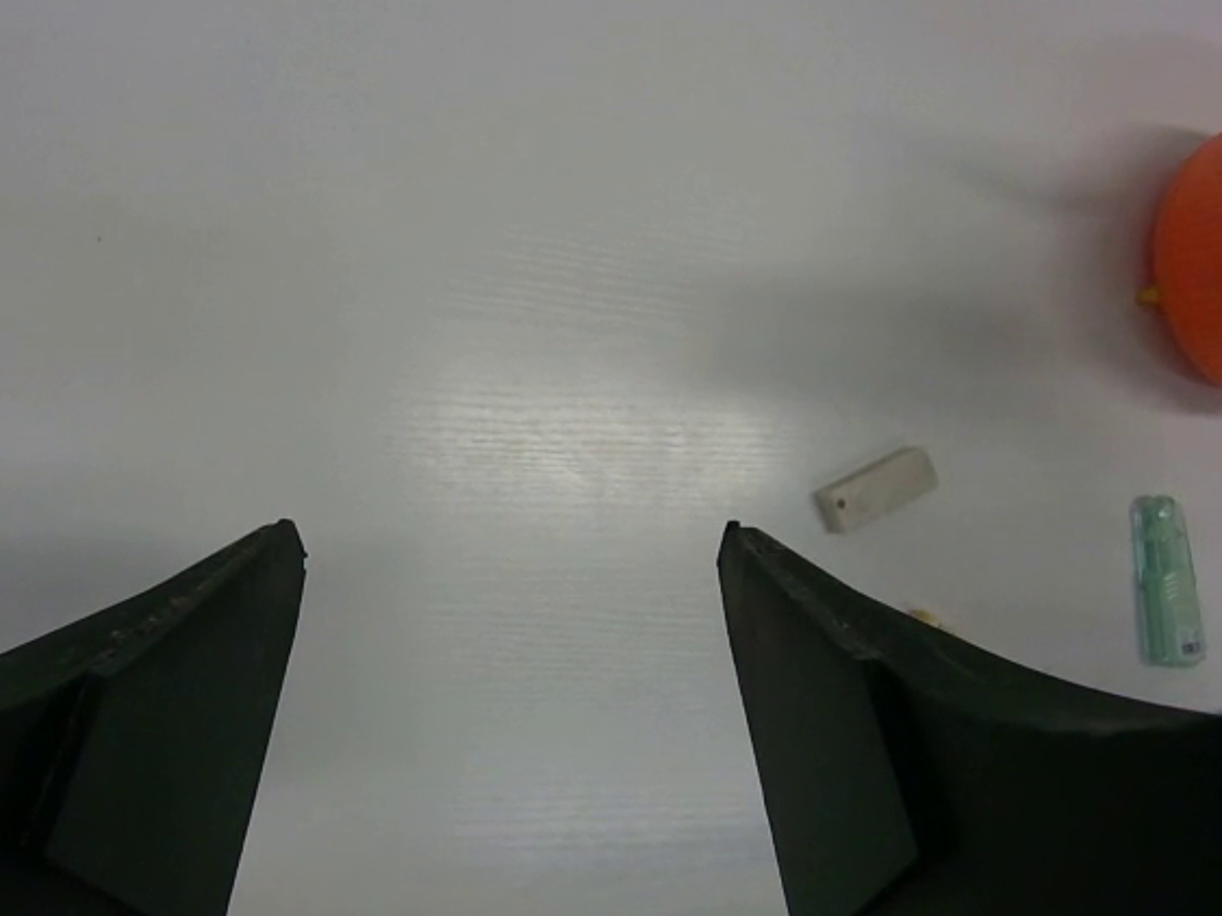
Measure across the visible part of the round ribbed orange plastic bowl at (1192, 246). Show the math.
Real span ≈ 10.4 cm
Edge pixels: (1192, 155), (1192, 363)
Apparent span = 363 - 155 = 208 px
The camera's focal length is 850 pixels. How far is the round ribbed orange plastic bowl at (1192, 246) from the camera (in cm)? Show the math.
Distance = focal length * real span / apparent span = 850 * 10.4 / 208 = 42.5 cm
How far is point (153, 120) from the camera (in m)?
0.31
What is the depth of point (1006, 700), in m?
0.07
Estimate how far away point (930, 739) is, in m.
0.07
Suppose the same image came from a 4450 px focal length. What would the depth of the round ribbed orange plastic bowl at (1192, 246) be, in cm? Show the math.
Distance = focal length * real span / apparent span = 4450 * 10.4 / 208 = 222.5 cm
